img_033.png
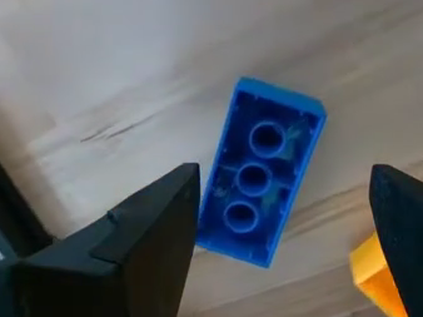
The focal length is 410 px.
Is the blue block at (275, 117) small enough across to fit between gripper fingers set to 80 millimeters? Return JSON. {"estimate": true}
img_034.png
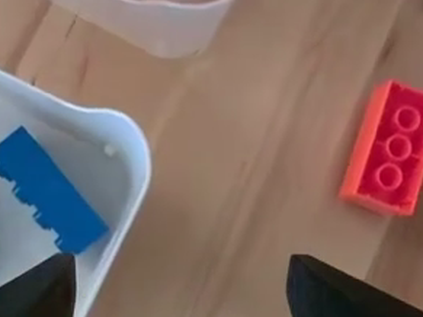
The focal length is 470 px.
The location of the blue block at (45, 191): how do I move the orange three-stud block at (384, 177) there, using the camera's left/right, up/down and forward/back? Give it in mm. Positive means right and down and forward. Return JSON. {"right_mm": -172, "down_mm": 7, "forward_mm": -25}
